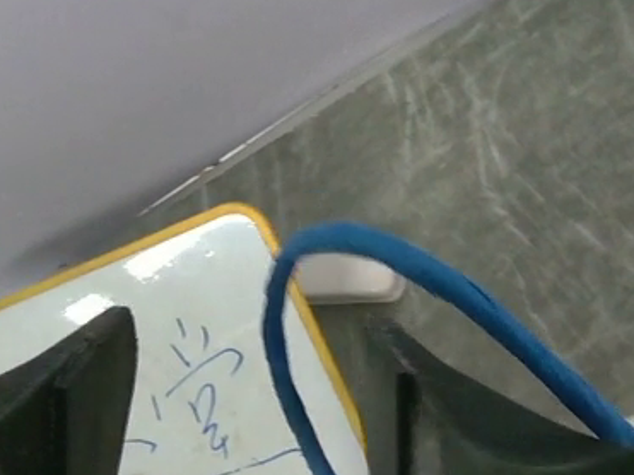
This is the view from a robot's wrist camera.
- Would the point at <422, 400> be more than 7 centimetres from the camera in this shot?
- Yes.
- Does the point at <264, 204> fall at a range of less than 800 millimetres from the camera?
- Yes.
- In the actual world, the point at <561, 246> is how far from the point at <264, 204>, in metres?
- 0.205 metres.
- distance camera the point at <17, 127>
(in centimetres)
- 39.3 centimetres.
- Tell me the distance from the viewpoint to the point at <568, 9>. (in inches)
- 17.8 inches.
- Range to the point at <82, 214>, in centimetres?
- 50.3 centimetres.
